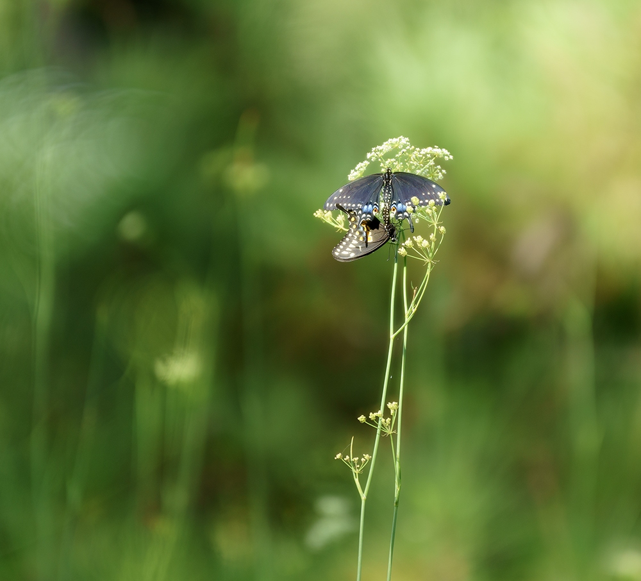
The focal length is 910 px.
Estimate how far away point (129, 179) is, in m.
0.81
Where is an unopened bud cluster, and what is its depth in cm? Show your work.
Pixel: (432, 239)
Opposite edges: (417, 258), (441, 193)
Size in the image = √((441 - 417)² + (258 - 193)²) = 69 px
Physical size ≈ 4.6 cm
Depth = focal length × physical size / size in the image = 910 × 4.6 / 69 = 60.7 cm
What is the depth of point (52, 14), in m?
0.81
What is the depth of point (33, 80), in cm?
80.7
